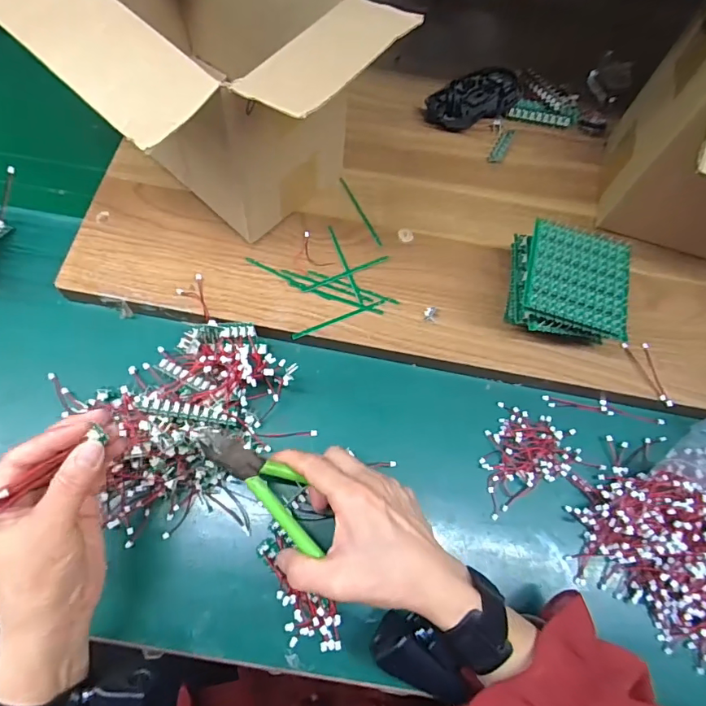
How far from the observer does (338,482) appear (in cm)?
32.2

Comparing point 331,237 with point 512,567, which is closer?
point 512,567

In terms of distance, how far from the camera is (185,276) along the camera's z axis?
42.9 cm

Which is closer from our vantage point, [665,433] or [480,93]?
[665,433]

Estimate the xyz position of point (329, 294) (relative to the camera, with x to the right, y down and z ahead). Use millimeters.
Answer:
(-21, -53, 430)

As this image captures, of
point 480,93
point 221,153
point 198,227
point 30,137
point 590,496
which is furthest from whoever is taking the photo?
point 30,137

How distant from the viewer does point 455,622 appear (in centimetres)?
29.6

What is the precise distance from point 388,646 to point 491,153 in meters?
0.456

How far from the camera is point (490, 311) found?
17.06 inches

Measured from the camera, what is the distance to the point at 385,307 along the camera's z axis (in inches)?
16.95

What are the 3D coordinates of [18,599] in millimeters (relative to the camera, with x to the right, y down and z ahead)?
(-185, 136, 265)

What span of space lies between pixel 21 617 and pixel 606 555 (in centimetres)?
40.1

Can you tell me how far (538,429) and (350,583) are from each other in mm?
218

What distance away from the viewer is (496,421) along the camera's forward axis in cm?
42.3

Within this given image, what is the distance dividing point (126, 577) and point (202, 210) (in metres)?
0.322

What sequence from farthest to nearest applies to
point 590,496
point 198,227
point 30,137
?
1. point 30,137
2. point 198,227
3. point 590,496

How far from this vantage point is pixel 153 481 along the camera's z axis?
379 mm

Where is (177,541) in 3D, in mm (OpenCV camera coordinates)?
(-137, 147, 376)

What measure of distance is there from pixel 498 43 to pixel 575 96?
0.167m

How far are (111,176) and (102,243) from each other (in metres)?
0.076

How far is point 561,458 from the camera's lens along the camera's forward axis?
0.411m

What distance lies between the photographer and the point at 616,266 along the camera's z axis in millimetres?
391

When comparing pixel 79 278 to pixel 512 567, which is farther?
pixel 79 278
